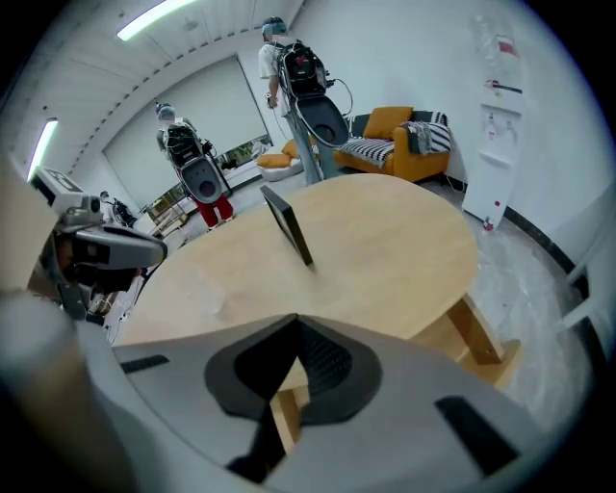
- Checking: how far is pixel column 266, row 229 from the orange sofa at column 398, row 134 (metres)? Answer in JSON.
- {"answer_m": 1.016}
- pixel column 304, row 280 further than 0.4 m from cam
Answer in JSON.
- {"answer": false}
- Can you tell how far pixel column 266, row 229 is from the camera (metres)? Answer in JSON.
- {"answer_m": 0.376}
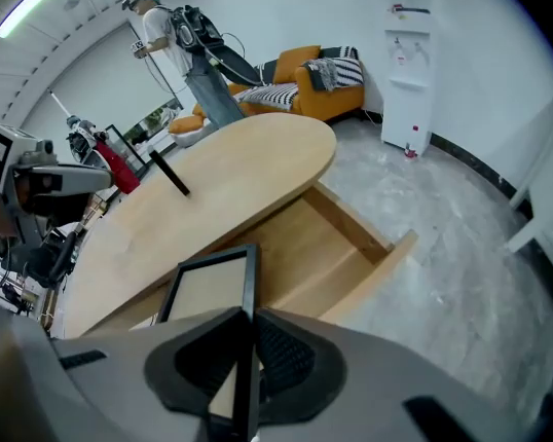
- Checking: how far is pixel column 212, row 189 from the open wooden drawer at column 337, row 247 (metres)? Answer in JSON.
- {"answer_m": 0.257}
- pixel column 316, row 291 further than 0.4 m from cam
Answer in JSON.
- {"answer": false}
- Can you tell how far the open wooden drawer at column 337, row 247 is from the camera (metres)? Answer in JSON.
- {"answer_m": 0.279}
